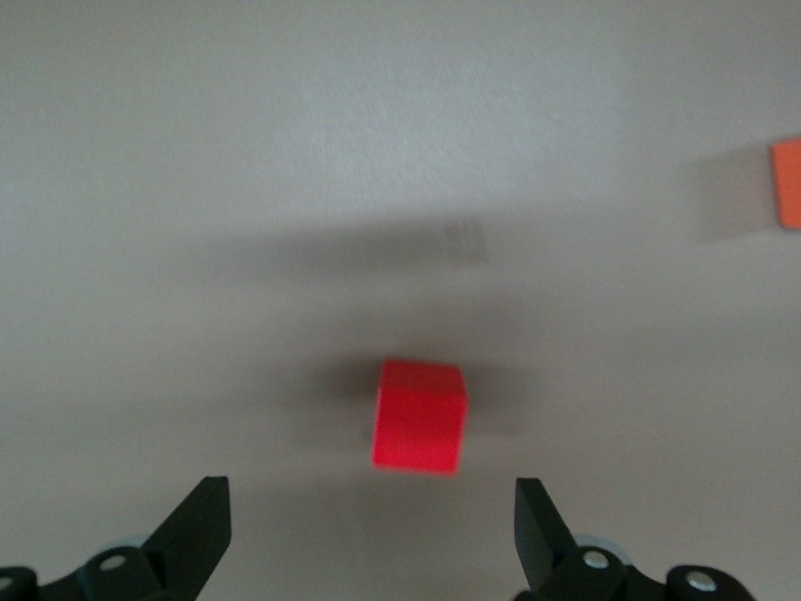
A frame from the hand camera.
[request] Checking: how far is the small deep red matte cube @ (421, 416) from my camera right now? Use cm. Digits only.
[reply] 26.5
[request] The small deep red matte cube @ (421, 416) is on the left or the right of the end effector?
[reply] right
